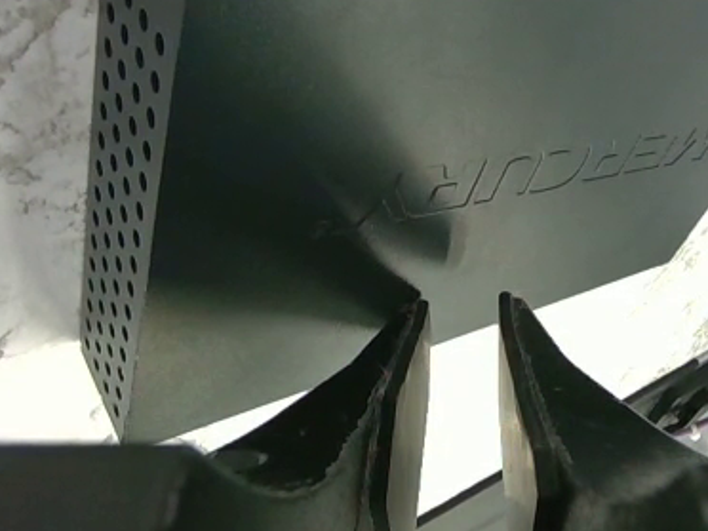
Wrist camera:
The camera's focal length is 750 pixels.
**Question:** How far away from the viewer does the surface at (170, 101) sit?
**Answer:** 8.7 cm.

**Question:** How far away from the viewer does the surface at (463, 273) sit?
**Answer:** 14.8 cm.

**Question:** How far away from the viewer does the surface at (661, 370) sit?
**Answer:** 43.3 cm.

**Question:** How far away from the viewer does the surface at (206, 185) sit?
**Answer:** 9.8 cm.

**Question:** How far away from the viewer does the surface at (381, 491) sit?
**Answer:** 8.0 cm.

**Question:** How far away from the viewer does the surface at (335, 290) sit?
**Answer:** 13.0 cm.

